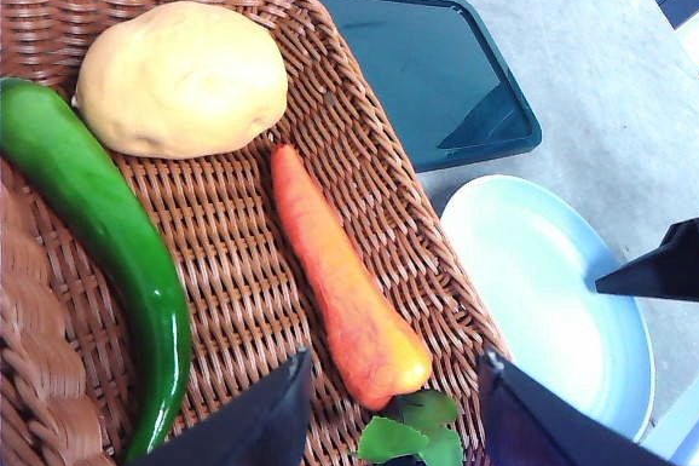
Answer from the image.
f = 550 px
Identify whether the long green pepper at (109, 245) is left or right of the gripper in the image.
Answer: Left.
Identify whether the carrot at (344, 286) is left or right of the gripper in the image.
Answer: Left.
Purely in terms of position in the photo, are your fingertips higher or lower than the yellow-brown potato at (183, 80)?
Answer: Lower.
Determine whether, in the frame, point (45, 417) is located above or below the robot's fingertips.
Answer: Below.
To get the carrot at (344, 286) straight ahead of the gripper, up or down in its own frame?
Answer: Down.
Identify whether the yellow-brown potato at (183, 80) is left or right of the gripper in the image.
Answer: Left.
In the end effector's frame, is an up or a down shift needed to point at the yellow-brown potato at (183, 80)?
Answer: Up.
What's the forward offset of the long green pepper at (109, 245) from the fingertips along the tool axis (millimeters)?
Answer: 88 millimeters.
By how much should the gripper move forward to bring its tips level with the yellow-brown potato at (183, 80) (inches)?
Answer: 4.9 inches.
